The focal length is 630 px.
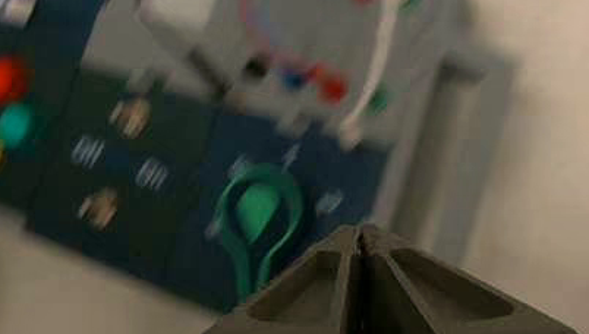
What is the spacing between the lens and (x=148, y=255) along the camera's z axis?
0.35m

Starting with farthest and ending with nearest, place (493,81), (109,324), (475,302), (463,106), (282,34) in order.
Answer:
(109,324)
(463,106)
(282,34)
(493,81)
(475,302)

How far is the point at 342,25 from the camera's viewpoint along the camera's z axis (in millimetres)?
325

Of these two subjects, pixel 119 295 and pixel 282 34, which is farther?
pixel 119 295

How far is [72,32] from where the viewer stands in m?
0.39

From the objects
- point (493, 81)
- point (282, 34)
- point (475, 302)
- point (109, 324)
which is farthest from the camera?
point (109, 324)

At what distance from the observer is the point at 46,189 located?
377mm

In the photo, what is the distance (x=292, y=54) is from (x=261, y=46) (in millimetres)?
19

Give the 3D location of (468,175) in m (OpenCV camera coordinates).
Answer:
(0.083, 0.004, 0.295)

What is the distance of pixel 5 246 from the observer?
491 mm

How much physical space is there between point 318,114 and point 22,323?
11.70 inches

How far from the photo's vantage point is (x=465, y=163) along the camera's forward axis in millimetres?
296

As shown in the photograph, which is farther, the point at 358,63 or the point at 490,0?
the point at 490,0

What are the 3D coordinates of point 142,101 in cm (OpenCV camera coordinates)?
(-8.7, -3.8, 36.3)

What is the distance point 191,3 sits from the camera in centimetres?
36.0

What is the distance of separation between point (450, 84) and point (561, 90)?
0.07m

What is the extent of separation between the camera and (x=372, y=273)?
0.397ft

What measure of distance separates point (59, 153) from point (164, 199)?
7.9cm

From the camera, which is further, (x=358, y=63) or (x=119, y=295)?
(x=119, y=295)

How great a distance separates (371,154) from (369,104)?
0.084ft

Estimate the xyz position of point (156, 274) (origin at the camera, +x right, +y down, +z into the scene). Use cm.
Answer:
(-7.4, 5.8, 34.5)

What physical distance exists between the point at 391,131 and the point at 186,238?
12.4 centimetres

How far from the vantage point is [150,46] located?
366mm
